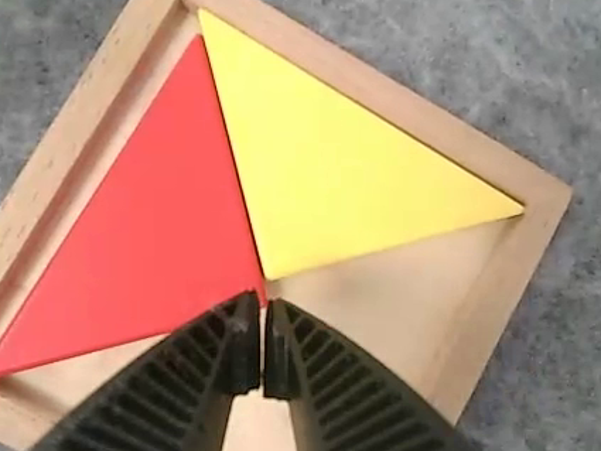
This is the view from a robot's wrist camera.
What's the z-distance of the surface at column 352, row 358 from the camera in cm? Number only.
10.7

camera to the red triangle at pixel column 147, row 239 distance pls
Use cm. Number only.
15.0

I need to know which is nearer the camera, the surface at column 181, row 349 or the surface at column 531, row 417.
surface at column 181, row 349

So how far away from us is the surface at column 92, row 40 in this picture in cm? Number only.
16.0

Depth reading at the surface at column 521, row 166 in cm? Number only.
16.5

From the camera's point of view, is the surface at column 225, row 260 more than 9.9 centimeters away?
Yes

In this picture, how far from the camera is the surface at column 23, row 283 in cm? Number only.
15.2

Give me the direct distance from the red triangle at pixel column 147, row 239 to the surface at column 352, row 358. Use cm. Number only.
6.5

